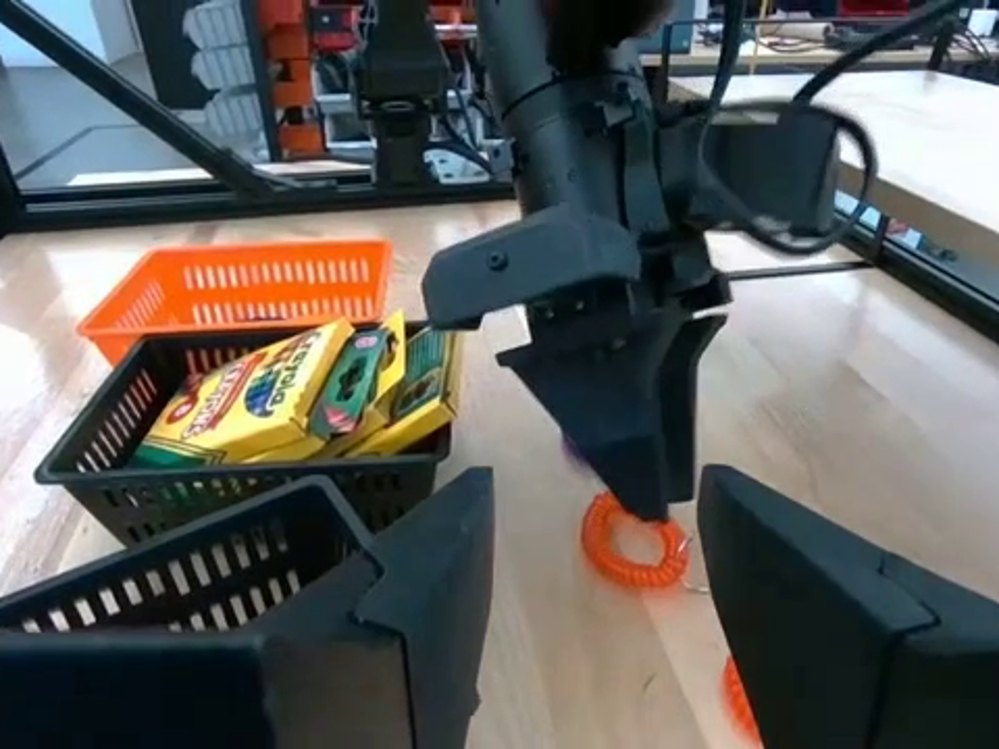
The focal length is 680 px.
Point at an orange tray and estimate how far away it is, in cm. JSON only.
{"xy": [223, 288], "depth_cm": 43.7}
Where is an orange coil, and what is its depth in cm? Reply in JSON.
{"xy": [631, 573], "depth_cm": 27.7}
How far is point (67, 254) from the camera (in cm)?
56.3
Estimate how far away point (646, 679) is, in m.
0.24
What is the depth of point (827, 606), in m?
0.07
